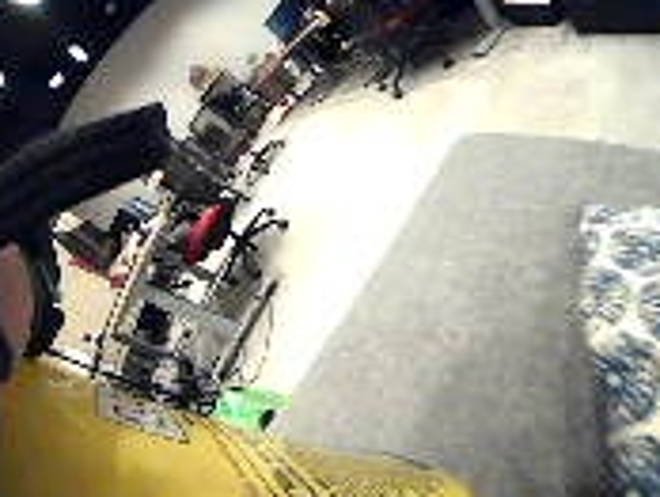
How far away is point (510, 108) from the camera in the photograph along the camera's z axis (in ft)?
3.31

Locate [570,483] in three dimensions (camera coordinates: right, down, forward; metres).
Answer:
(0.120, 0.117, 0.081)

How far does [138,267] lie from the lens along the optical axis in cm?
137.3

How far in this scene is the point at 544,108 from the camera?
34.12 inches

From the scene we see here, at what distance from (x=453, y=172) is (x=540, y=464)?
259 millimetres

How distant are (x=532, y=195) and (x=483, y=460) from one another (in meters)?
0.20

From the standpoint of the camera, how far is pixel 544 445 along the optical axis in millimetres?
104

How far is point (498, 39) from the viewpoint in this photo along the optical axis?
51.91 inches

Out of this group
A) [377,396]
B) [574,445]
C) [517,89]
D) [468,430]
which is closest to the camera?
[574,445]

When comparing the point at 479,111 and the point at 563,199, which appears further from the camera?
the point at 479,111

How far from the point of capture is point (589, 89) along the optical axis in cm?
73.0

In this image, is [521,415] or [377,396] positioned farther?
[377,396]

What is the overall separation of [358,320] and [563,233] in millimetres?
187

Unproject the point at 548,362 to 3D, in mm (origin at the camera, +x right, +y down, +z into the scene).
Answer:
(125, 64, 128)

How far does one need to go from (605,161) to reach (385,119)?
180.5cm

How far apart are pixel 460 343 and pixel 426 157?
1247 millimetres

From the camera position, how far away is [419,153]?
1.32 metres

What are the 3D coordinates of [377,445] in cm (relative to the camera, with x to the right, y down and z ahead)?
(3.2, 14.4, 17.7)

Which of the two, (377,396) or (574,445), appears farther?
(377,396)

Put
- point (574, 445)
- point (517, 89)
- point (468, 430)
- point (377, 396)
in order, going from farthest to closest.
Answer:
point (517, 89) > point (377, 396) > point (468, 430) > point (574, 445)

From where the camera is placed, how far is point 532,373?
0.430ft

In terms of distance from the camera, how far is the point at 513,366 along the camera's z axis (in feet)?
0.47

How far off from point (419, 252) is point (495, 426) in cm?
15.9
